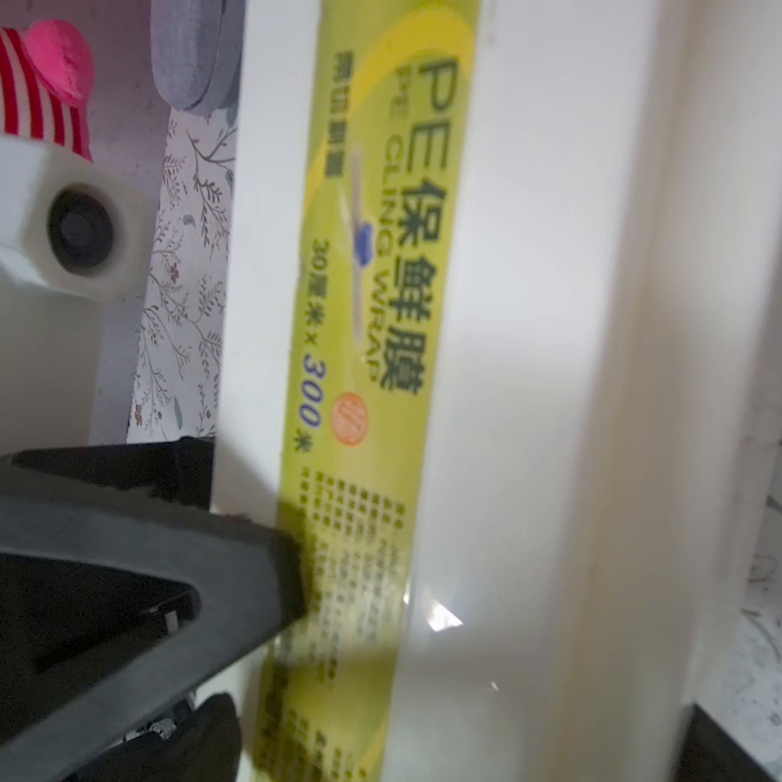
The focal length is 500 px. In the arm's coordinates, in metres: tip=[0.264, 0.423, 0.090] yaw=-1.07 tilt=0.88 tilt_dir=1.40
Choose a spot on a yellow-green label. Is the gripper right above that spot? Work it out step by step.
Yellow-green label: at (358, 328)
Going straight down, the gripper lands at: (450, 727)
Offset right in the image ≈ 0.002 m
Offset up in the image ≈ 0.066 m
Image right, in the arm's axes = (cos(yaw), sin(yaw)) = (cos(-1.07), sin(-1.07)) = (0.480, -0.877)
Image up, in the arm's axes = (-sin(yaw), cos(yaw)) = (0.877, 0.480)
Move = offset right * image right + offset up * image up = 0.002 * (0.480, -0.877) + 0.066 * (0.877, 0.480) = (0.059, 0.030) m
New position = tip + move = (0.264, 0.423) + (0.059, 0.030) = (0.323, 0.453) m
Length of the move = sqrt(0.059^2 + 0.030^2) = 0.066 m
Lined up (within 0.02 m)? 0.066 >= 0.02, so no
